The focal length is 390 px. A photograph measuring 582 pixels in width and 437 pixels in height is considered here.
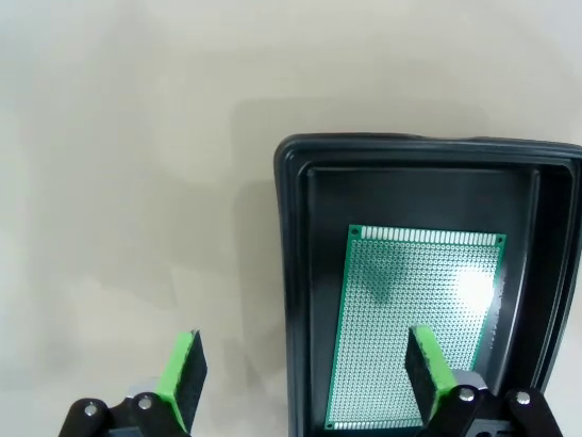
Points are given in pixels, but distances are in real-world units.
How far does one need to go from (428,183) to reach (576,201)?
72 mm

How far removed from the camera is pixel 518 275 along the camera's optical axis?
17.4 centimetres

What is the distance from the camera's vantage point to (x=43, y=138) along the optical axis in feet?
0.52

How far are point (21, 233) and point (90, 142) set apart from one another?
67 mm

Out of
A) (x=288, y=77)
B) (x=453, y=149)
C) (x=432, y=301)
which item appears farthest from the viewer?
(x=432, y=301)

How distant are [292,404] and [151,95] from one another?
0.487ft

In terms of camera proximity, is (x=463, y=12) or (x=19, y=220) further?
(x=19, y=220)

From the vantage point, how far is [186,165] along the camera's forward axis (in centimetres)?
16.2

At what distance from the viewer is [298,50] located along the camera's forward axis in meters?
0.15

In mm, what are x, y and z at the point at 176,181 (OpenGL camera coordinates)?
(-51, 16, -164)

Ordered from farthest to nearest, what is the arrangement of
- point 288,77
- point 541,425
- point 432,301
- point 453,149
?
point 432,301 → point 288,77 → point 453,149 → point 541,425

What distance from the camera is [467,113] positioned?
157 mm

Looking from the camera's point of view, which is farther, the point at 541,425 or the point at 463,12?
the point at 463,12

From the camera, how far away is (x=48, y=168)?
6.34 inches

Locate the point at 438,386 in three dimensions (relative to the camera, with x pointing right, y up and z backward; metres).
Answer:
(0.044, -0.051, -0.102)

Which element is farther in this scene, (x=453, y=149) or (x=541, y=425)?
(x=453, y=149)

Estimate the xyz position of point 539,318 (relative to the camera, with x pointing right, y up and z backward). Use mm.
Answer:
(126, -51, -162)

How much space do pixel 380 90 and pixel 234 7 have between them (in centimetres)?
7.2

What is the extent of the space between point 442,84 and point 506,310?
122 mm

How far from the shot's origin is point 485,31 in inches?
5.79

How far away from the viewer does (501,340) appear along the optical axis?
0.18 meters

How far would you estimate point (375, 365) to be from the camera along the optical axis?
0.19m

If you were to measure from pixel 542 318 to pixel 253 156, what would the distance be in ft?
0.53
